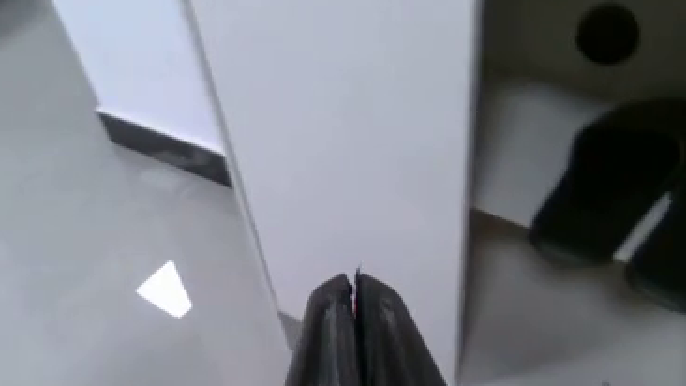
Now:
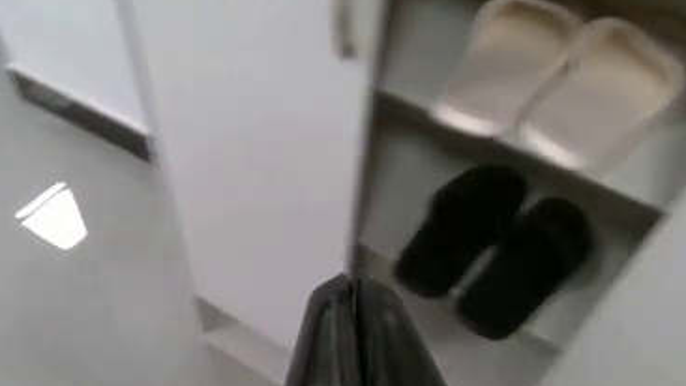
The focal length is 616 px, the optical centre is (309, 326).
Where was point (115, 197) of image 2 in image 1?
[203, 228]
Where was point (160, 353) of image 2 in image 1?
out of view
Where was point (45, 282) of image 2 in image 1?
[130, 318]
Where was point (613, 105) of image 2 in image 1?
out of view
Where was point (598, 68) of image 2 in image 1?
out of view
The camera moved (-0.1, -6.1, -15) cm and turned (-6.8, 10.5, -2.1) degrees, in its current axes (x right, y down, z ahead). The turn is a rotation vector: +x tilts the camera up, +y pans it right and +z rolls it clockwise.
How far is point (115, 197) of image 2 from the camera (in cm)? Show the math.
Same point in image 1: (203, 228)
Lens distortion: small
With the camera's turn undone = (203, 228) rotated by (6.8, -10.5, 2.1) degrees = (82, 138)
Shift in y = 138 - 197 = -59 px
Pixels from centre = 138 - 326 = -188 px
Depth = (focal length * move down - pixels from centre * move ahead) / shift = (616 * (-6.1) - (-188) * (-15)) / (-59) = (-3757.6 - 2820) / (-59) = -6577.6 / (-59) = 111.5 cm
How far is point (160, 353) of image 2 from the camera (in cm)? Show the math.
Same point in image 1: out of view, so can't triangulate
Depth: about 96.3 cm
